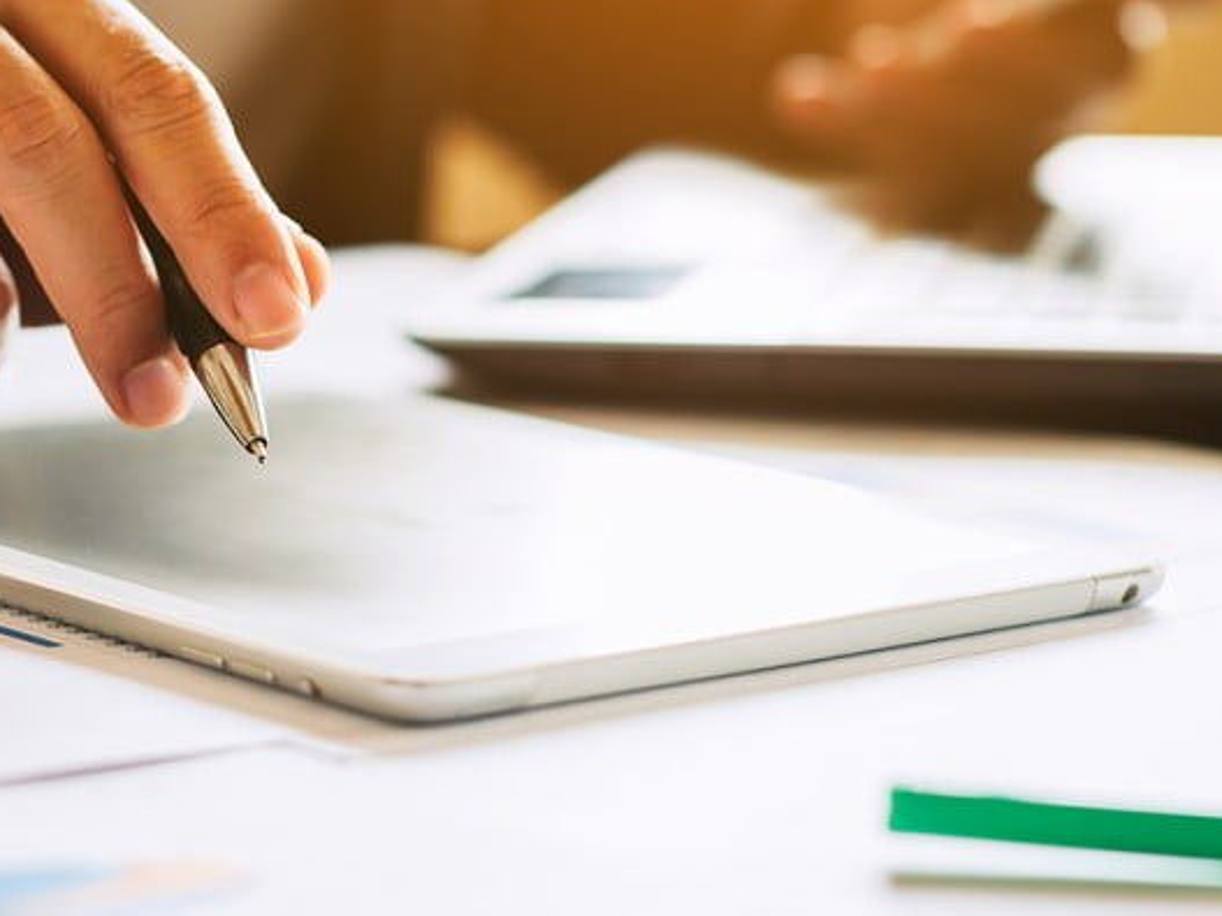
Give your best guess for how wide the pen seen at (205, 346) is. I'd put it at 0.009 meters.
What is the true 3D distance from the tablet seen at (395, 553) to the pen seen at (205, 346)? That's roughly 0.050 meters.
